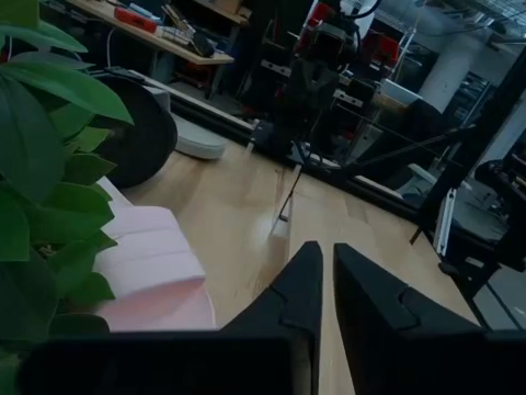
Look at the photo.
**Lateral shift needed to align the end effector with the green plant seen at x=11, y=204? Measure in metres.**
left: 0.11 metres

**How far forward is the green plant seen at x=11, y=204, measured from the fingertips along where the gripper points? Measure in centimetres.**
about 2 centimetres

